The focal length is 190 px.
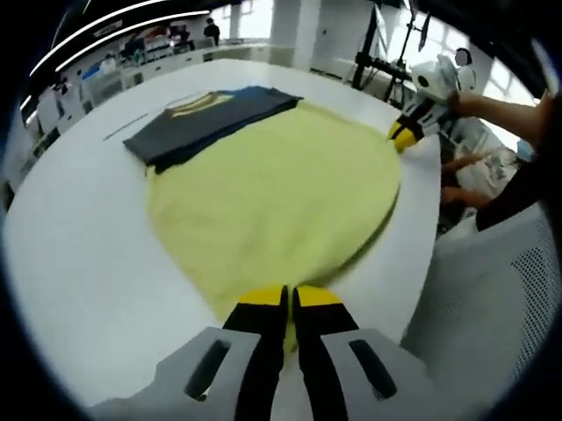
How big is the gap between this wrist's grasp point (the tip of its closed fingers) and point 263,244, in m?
0.03

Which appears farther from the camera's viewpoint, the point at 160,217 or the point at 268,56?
the point at 268,56

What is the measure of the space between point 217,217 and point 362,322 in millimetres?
148

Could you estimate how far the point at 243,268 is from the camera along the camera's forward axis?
129 mm

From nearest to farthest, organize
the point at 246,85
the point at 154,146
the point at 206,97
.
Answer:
the point at 154,146 < the point at 206,97 < the point at 246,85

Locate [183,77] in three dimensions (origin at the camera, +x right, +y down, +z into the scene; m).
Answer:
(-0.414, -0.510, 0.516)

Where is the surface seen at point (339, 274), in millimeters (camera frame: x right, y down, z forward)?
(41, 55, 139)

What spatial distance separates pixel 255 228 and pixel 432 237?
20.2 centimetres

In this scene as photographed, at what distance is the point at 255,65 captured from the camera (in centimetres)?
64.4

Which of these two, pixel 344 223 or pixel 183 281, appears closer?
pixel 183 281

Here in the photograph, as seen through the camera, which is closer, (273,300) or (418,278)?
(273,300)

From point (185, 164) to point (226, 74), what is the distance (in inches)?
21.23

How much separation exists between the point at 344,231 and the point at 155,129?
0.34 meters

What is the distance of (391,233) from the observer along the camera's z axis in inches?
6.72

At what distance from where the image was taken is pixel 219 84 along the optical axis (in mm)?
425

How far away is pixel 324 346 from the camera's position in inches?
2.00

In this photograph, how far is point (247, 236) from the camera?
5.81 inches

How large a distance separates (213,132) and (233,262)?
0.630ft

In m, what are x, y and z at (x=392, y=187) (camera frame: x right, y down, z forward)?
(0.129, -0.024, 0.208)

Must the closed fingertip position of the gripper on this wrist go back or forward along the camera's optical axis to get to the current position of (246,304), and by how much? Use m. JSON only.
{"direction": "back", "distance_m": 0.039}

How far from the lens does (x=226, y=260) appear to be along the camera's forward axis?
0.13 metres

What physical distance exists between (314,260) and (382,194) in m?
0.12

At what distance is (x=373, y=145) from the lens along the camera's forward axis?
0.27 metres

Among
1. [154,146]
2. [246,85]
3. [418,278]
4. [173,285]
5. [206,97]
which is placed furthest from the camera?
[246,85]

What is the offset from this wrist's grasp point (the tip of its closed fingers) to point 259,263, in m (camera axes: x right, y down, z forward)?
(-0.019, -0.008, 0.010)

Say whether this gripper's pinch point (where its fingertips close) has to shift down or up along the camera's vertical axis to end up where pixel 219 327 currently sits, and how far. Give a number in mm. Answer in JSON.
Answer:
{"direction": "down", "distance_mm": 32}

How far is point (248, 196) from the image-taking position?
6.86 inches
